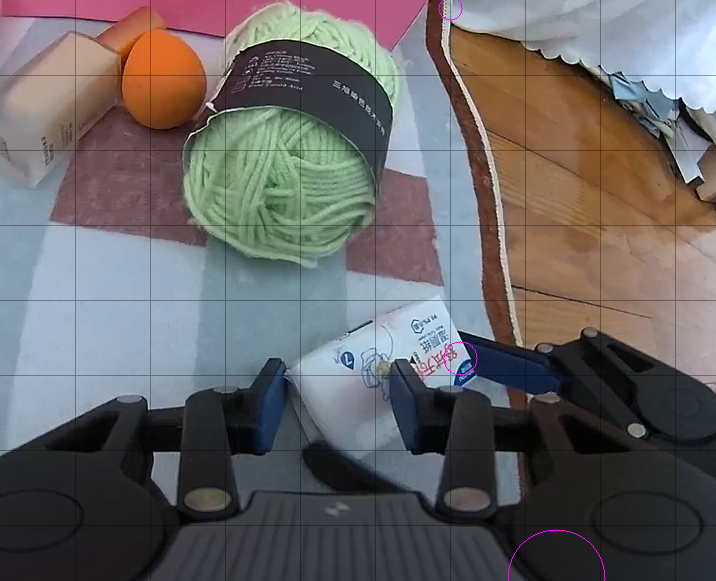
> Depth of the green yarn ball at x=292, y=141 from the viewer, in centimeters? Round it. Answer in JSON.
{"answer_cm": 13}
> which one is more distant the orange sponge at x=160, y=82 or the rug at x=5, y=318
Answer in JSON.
{"answer": "orange sponge"}
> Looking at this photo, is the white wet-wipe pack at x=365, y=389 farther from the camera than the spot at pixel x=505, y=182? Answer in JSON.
{"answer": false}
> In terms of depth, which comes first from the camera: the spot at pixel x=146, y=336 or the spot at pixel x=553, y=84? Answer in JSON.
{"answer": "spot at pixel x=146, y=336"}
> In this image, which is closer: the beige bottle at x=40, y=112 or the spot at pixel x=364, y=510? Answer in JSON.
{"answer": "spot at pixel x=364, y=510"}
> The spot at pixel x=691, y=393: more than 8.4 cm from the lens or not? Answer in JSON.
{"answer": true}
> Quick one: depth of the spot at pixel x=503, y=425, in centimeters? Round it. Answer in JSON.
{"answer_cm": 9}
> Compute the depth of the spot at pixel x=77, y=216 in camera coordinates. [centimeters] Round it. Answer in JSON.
{"answer_cm": 15}
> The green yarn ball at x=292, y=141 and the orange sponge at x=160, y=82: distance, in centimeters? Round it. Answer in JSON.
{"answer_cm": 8}
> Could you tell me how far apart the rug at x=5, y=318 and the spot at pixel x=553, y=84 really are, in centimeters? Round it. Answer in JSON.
{"answer_cm": 53}
